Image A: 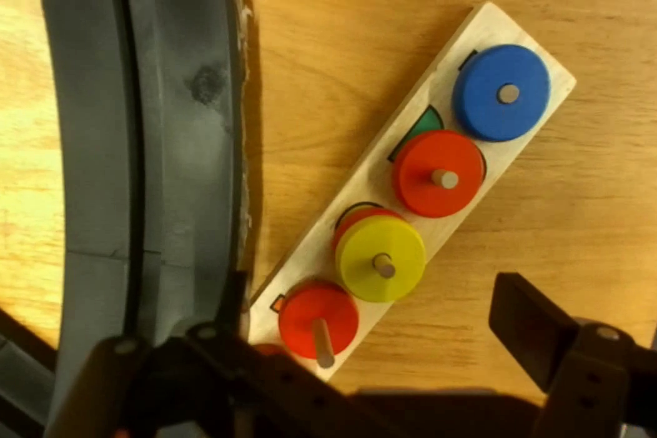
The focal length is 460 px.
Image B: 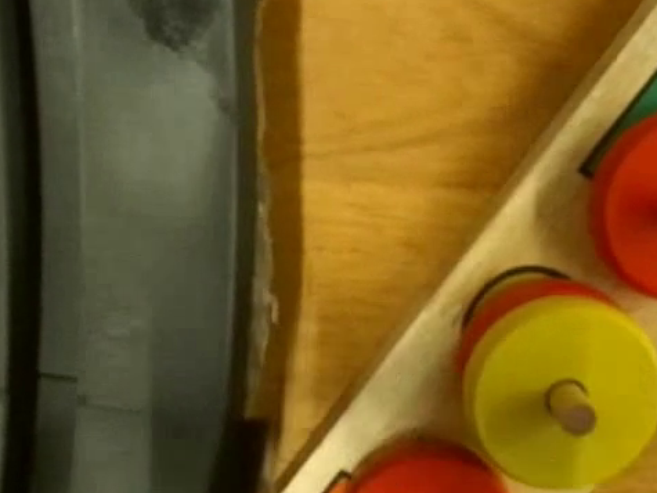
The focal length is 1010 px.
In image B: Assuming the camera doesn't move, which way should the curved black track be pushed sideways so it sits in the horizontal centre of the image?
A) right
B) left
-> A
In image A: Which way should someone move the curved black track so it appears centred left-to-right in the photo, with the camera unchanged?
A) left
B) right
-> B
